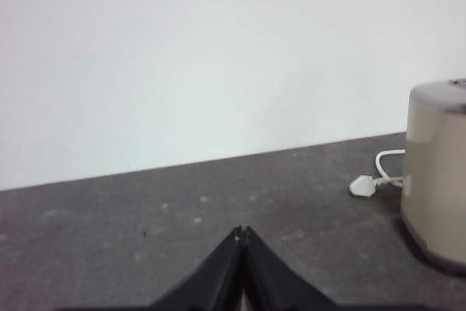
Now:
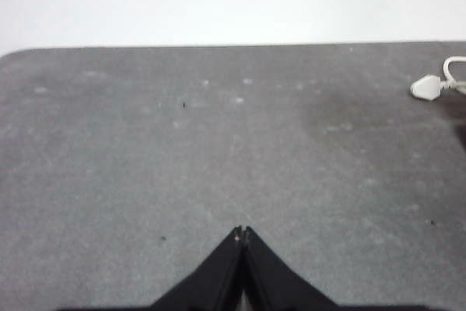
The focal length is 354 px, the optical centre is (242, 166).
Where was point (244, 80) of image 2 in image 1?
[201, 198]
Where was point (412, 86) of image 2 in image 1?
[351, 185]
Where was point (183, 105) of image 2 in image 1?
[144, 233]
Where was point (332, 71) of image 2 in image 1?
[280, 178]
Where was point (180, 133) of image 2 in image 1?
[142, 265]
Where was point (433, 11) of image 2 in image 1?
[357, 114]
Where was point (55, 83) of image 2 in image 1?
[15, 227]
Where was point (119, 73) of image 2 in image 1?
[79, 208]
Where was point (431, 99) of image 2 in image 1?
[369, 196]
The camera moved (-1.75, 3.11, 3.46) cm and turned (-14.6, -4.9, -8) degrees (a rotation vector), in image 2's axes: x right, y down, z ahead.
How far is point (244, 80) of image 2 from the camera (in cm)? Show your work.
Same point in image 1: (201, 198)
Lens distortion: small
Corrected for the turn = (201, 198) rotated by (14.6, 4.9, 8) degrees = (234, 104)
Shift in y = 104 − 80 = 24 px
Pixels from centre = 104 − 166 = -62 px
Depth = (focal length × move down − pixels from centre × move ahead) ÷ shift = (354 × 3.11 − (-62) × 3.46) ÷ 24 = (1100.94 − (-214.52)) ÷ 24 = 1315.46 ÷ 24 = 54.8 cm
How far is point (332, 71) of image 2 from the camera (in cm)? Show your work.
Same point in image 1: (280, 178)
Lens distortion: small
Corrected for the turn = (280, 178) rotated by (14.6, 4.9, 8) degrees = (317, 94)
Shift in y = 94 − 71 = 23 px
Pixels from centre = 94 − 166 = -72 px
Depth = (focal length × move down − pixels from centre × move ahead) ÷ shift = (354 × 3.11 − (-72) × 3.46) ÷ 23 = (1100.94 − (-249.12)) ÷ 23 = 1350.06 ÷ 23 = 58.7 cm
